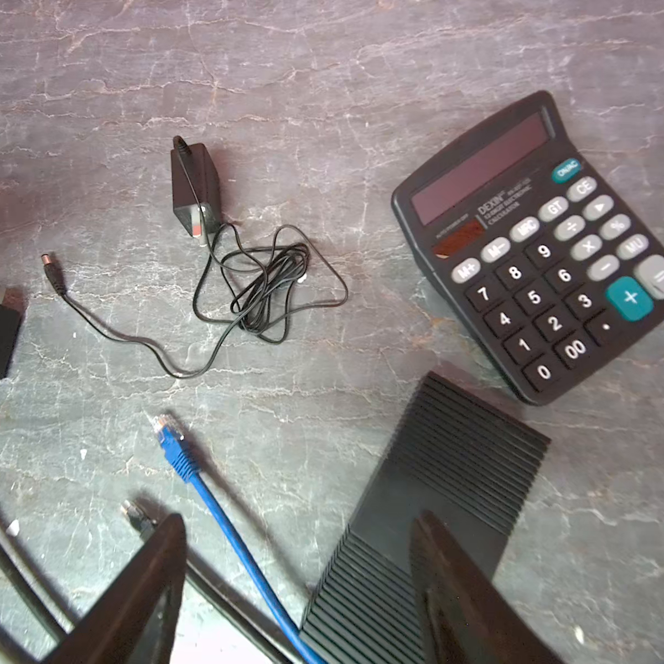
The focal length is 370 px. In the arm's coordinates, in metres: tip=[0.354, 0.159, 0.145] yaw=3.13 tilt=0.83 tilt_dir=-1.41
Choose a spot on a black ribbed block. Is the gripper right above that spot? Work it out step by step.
Black ribbed block: at (446, 476)
Going straight down, the gripper lands at: (330, 496)
Offset right in the image ≈ 0.061 m
Offset up in the image ≈ 0.011 m
Image right, in the arm's axes = (cos(yaw), sin(yaw)) = (cos(3.13), sin(3.13)) = (-1.000, 0.012)
Image up, in the arm's axes = (-sin(yaw), cos(yaw)) = (-0.012, -1.000)
Move = offset right * image right + offset up * image up = 0.061 * (-1.000, 0.012) + 0.011 * (-0.012, -1.000) = (-0.061, -0.010) m
Goal = tip + move = (0.354, 0.159) + (-0.061, -0.010) = (0.293, 0.149) m
Length of the move = sqrt((-0.061)^2 + (-0.010)^2) = 0.062 m
Lined up (within 0.02 m)? 0.062 >= 0.02, so no
